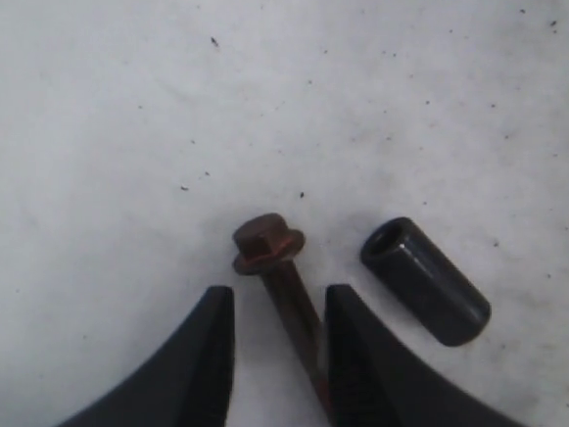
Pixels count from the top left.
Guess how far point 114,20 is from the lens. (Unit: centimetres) 12.0 cm
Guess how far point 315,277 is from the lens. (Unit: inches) 5.5 in
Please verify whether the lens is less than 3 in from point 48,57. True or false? false
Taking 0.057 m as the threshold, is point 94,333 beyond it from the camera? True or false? true
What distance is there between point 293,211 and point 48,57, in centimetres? 7.5 cm
